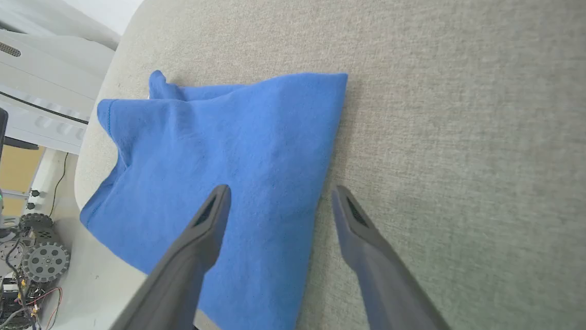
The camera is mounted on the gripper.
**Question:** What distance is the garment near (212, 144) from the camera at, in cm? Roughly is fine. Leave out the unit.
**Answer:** 18

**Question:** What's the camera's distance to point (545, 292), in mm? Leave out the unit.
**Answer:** 94

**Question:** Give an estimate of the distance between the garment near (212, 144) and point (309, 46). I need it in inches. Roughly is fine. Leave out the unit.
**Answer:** 4

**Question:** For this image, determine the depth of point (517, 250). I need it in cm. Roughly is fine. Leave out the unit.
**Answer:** 10

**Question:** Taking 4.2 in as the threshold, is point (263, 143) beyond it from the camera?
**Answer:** yes

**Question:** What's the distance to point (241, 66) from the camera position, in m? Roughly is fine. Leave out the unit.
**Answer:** 0.21

